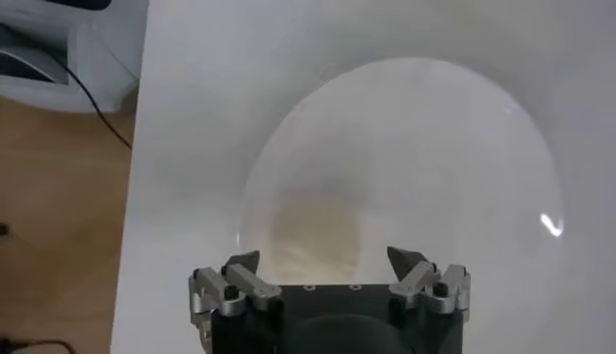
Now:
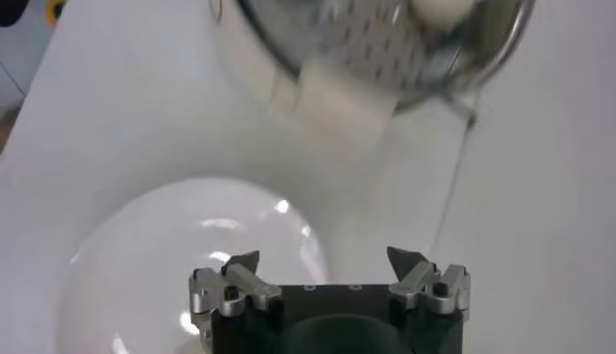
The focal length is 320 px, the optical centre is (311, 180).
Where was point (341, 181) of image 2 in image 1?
[548, 46]
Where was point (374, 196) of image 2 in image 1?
[599, 61]
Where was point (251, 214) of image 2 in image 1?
[443, 107]
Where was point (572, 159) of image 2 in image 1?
out of view
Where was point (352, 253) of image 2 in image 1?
[576, 148]
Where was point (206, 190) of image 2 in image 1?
[381, 82]
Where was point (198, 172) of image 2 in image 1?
[364, 62]
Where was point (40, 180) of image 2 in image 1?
[189, 101]
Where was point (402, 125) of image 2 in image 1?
out of view
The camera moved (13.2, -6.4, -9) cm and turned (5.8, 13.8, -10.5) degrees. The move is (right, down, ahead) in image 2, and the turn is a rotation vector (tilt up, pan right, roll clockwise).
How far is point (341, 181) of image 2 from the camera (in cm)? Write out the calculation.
Same point in image 1: (548, 46)
Lens distortion: small
With the camera's turn undone = (548, 46) rotated by (-5.8, -13.8, 10.5) degrees = (454, 129)
Shift in x = 454 - 341 = 113 px
Pixels from centre = 454 - 311 = 143 px
Depth = (focal length * move right - pixels from centre * move ahead) / shift = (320 * 13.2 - 143 * (-9)) / 113 = (4224 - (-1287)) / 113 = 5511 / 113 = 48.8 cm
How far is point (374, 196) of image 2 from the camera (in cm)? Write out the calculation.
Same point in image 1: (599, 61)
Lens distortion: small
With the camera's turn undone = (599, 61) rotated by (-5.8, -13.8, 10.5) degrees = (489, 150)
Shift in x = 489 - 374 = 115 px
Pixels from centre = 489 - 311 = 178 px
Depth = (focal length * move right - pixels from centre * move ahead) / shift = (320 * 13.2 - 178 * (-9)) / 115 = (4224 - (-1602)) / 115 = 5826 / 115 = 50.7 cm
